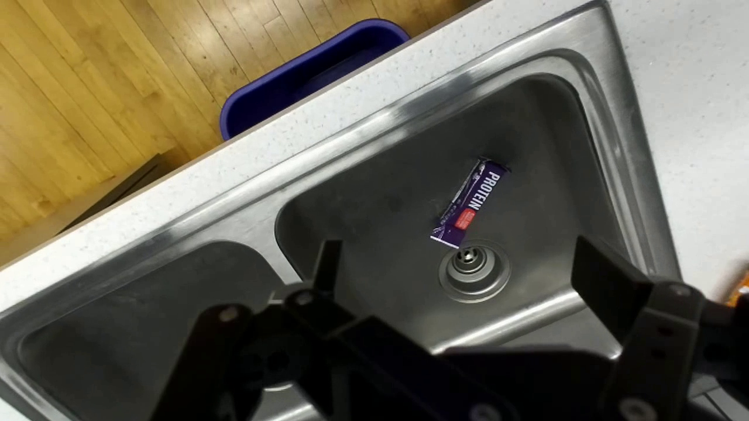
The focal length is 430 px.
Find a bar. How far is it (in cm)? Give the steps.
Pixel: (473, 202)
Opposite edges: (442, 242), (494, 162)
Apparent span = √((494 - 442)² + (242 - 162)²) = 95 px
Actual span ≈ 13.5 cm
Distance from the camera = focal length × actual span / apparent span = 430 × 13.5 / 95 = 61.1 cm
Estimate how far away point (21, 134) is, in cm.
121.4
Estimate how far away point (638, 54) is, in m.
0.412
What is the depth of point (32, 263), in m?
0.475
